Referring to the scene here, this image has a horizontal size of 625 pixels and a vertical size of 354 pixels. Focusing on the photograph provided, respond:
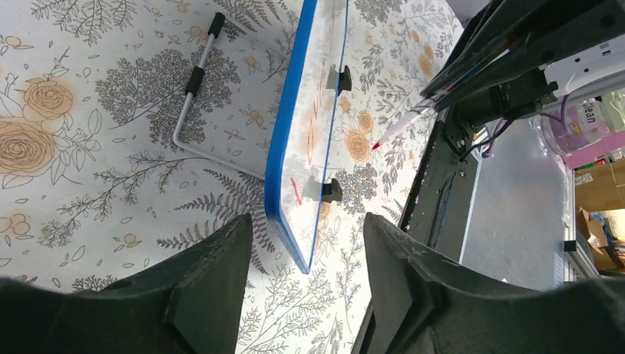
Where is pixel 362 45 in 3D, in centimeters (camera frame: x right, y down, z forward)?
(7.3, -19.1, 48.0)

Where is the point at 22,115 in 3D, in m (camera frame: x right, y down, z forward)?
(-0.197, -0.042, 0.223)

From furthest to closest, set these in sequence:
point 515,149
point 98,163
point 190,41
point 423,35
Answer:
point 515,149 > point 423,35 > point 190,41 > point 98,163

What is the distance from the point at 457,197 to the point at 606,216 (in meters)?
3.55

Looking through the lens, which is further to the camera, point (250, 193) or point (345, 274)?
point (345, 274)

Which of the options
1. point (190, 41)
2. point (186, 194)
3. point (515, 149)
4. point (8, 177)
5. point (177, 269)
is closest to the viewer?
point (177, 269)

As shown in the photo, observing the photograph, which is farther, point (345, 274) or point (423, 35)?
point (423, 35)

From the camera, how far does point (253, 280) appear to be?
29.5 cm

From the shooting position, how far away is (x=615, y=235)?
299.2 centimetres

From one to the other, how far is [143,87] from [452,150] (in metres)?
0.48

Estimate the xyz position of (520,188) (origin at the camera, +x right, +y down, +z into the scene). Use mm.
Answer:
(451, 25, 706)

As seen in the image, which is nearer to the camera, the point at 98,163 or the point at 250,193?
the point at 98,163

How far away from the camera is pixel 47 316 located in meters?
0.04

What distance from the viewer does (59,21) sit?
250 mm

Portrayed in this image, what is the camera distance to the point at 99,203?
9.37 inches

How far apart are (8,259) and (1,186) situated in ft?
0.15

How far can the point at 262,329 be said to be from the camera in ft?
0.95

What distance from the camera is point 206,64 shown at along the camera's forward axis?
0.32 meters

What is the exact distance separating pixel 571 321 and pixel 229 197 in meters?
0.28

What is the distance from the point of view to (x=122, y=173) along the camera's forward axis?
0.25 metres

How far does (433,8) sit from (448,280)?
0.71m

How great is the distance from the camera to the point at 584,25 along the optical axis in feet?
0.60

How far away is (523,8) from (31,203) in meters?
0.34
